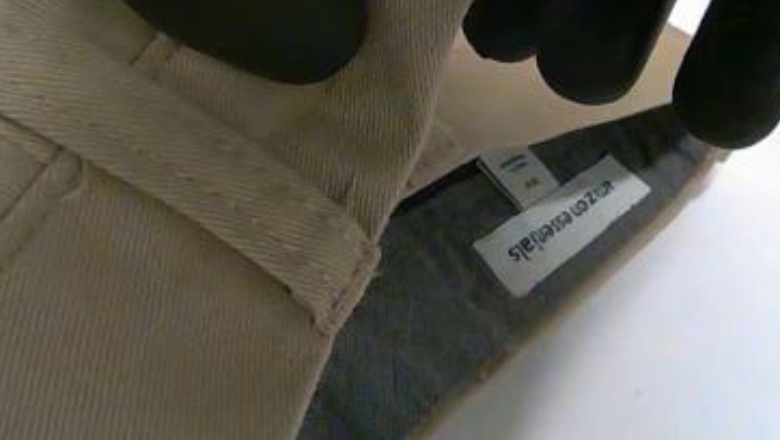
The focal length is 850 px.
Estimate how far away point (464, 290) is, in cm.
19.4
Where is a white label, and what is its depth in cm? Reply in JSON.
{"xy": [554, 227], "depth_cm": 22.1}
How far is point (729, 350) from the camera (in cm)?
22.7
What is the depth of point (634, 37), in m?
0.127
